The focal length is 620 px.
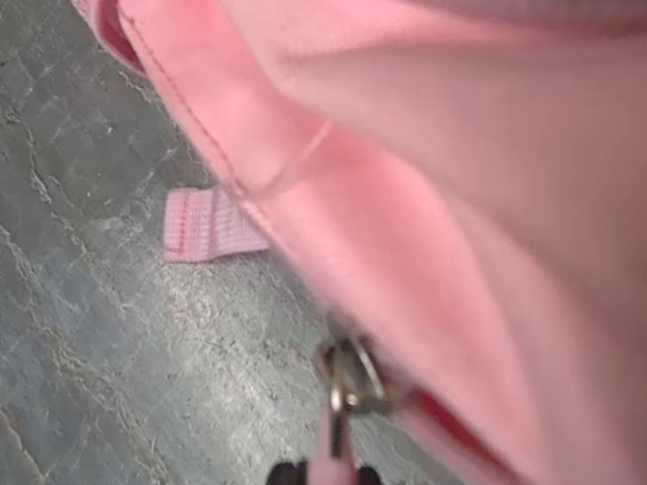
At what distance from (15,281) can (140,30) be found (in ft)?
0.462

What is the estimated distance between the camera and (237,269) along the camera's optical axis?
235 millimetres

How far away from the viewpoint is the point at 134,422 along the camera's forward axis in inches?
9.44

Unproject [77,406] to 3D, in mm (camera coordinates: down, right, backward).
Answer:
(56, -94, -248)

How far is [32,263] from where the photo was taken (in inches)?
10.34

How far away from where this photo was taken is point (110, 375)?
0.804ft

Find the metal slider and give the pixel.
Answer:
[353,371]

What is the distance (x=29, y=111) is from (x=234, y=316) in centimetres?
13.4

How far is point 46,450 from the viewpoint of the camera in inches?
9.82

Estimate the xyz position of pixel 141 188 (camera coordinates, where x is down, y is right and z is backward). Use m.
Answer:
(-0.022, -0.074, -0.251)

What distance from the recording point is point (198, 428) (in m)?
0.232

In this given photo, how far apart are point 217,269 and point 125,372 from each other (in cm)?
5.0

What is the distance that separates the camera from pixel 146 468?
23.7cm

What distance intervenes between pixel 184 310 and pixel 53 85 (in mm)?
117

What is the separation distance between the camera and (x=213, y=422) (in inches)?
9.08
